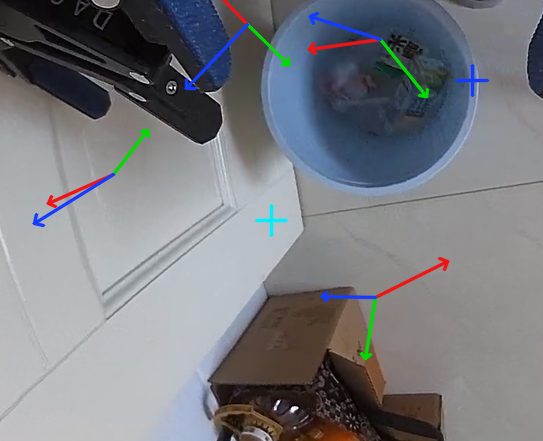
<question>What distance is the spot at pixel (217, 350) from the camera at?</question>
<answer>69.1 centimeters</answer>
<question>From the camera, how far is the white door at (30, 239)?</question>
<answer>27.0 centimeters</answer>
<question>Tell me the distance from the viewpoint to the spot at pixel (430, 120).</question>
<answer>59.4 centimeters</answer>
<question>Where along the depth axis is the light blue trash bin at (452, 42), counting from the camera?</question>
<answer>42.3 centimeters</answer>
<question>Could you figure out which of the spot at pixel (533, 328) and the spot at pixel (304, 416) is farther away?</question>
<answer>The spot at pixel (533, 328)</answer>
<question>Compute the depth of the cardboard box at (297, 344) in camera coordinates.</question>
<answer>68.2 centimeters</answer>
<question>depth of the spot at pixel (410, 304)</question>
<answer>79.7 centimeters</answer>
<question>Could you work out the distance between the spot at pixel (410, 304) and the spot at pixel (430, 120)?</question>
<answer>37.1 centimeters</answer>
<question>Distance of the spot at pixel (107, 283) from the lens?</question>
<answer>35.1 centimeters</answer>
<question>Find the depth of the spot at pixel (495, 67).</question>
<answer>60.3 centimeters</answer>
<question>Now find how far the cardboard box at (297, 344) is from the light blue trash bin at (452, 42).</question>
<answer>49.6 centimeters</answer>
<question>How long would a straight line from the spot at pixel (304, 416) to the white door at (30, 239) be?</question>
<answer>49.4 centimeters</answer>
